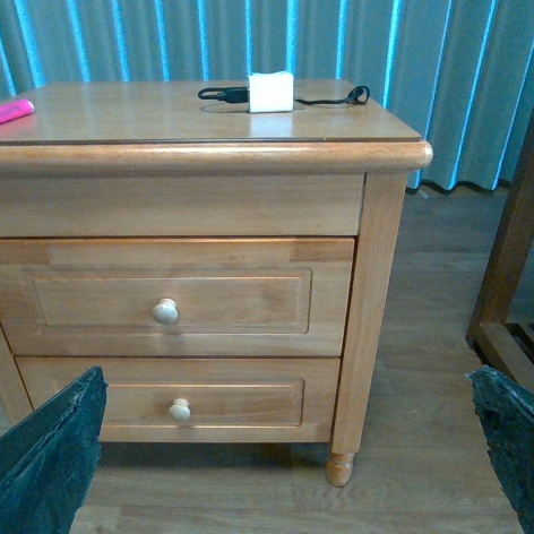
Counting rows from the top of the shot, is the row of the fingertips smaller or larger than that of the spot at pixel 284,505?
Smaller
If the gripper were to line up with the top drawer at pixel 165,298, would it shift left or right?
Left
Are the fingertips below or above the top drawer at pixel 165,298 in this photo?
Below
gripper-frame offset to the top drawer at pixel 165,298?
Left by 9.0 cm, then down by 17.7 cm, then forward by 30.8 cm
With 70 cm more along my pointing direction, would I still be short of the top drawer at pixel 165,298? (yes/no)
No
